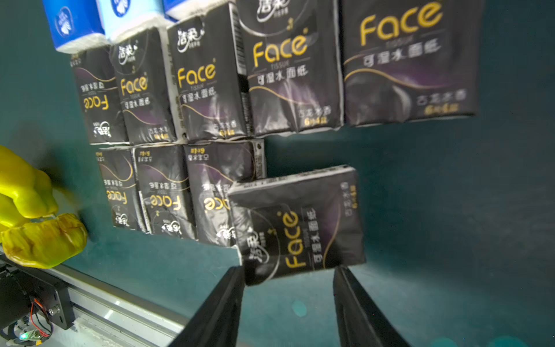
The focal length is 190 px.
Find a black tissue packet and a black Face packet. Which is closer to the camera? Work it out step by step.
Black tissue packet: pixel (295, 213), depth ≈ 9.0 cm
Black Face packet: pixel (220, 164), depth ≈ 11.4 cm
Compare the depths: 9.0 < 11.4
Closer: black tissue packet
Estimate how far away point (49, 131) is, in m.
0.211
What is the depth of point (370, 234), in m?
0.112
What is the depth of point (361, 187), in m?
0.110
